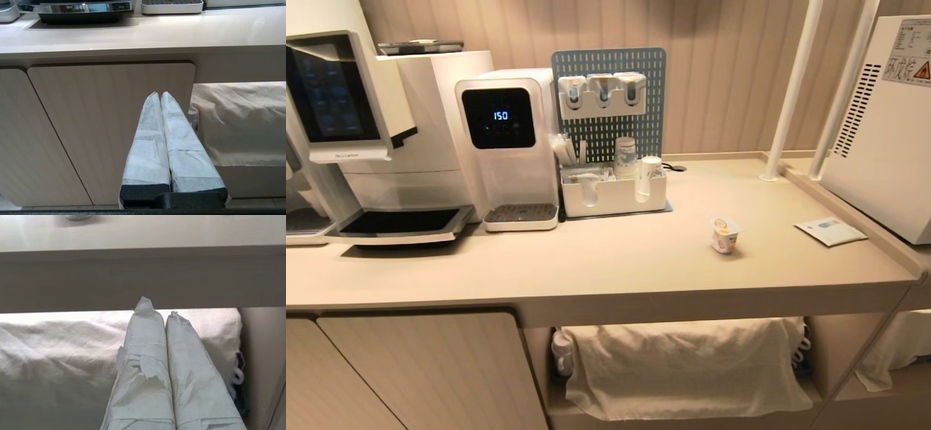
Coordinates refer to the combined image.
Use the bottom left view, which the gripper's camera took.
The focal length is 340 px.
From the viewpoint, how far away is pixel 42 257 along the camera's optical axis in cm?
45.5

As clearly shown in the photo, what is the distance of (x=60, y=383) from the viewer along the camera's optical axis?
75.0 cm

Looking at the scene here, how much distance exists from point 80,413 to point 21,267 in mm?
414

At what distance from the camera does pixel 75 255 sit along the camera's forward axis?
1.488 feet

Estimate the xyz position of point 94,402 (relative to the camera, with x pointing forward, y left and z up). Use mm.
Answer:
(756, 110, -180)

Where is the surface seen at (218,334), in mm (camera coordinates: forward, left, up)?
(743, -164, -26)

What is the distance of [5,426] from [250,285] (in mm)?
630

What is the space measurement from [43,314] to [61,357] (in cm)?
11.5

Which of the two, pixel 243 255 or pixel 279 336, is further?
pixel 279 336

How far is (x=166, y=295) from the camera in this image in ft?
1.63

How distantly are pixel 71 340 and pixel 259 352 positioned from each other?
1.354 ft

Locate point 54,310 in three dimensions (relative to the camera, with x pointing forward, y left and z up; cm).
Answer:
(51.9, 13.4, 1.8)

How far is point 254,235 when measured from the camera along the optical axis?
475 millimetres

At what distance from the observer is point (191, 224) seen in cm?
51.0

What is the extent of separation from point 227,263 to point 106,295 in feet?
0.57

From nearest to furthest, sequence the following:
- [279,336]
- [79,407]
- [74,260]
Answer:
[74,260], [279,336], [79,407]

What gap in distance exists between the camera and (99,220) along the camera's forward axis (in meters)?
0.53

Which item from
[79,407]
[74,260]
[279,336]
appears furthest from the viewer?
[79,407]

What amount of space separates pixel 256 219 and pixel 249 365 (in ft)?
1.18

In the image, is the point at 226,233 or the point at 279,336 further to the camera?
the point at 279,336

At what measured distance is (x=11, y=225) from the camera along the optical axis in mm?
520

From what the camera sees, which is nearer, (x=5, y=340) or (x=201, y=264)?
(x=201, y=264)

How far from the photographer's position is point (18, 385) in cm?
75.9
